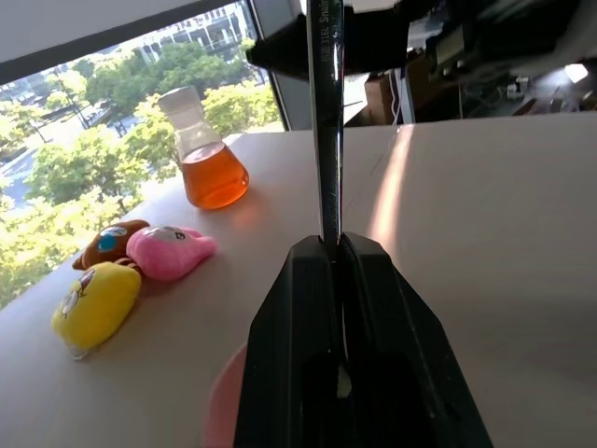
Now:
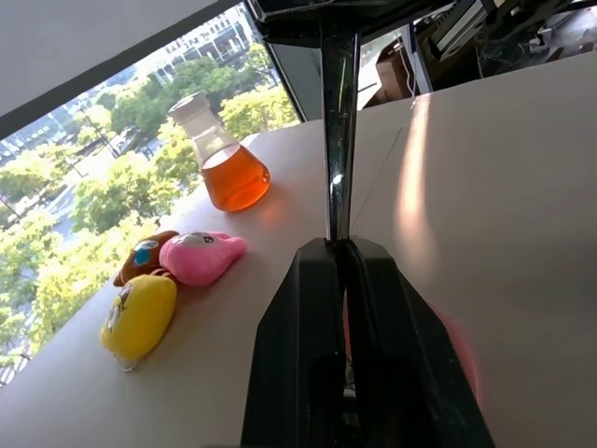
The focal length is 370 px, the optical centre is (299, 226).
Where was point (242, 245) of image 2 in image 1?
[212, 245]
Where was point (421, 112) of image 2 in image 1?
[403, 142]
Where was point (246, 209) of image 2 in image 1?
[221, 209]
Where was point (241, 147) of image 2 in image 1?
[224, 147]
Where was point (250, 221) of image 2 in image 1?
[223, 222]
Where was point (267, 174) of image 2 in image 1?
[246, 177]
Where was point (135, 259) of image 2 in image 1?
[100, 245]
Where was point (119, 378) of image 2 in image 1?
[68, 365]
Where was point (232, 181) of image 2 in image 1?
[211, 179]
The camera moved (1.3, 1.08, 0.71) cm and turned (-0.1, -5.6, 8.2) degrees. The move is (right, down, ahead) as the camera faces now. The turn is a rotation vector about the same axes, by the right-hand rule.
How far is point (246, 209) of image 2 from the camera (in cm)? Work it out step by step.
Match in image 1: (221, 209)
Lens distortion: small
Corrected for the turn = (221, 209) rotated by (0.1, 5.6, -8.2) degrees = (256, 217)
Shift in x = 256 - 246 = 10 px
Pixels from centre = 256 - 299 = -43 px
Depth = (focal length * move right - pixels from centre * move ahead) / shift = (370 * 1.3 - (-43) * 0.71) / 10 = (481 - (-30.53)) / 10 = 511.53 / 10 = 51.2 cm
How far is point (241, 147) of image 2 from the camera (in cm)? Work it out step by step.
Match in image 1: (224, 147)
Lens distortion: small
Corrected for the turn = (224, 147) rotated by (0.1, 5.6, -8.2) degrees = (251, 156)
Shift in x = 251 - 241 = 10 px
Pixels from centre = 251 - 299 = -48 px
Depth = (focal length * move right - pixels from centre * move ahead) / shift = (370 * 1.3 - (-48) * 0.71) / 10 = (481 - (-34.08)) / 10 = 515.08 / 10 = 51.5 cm
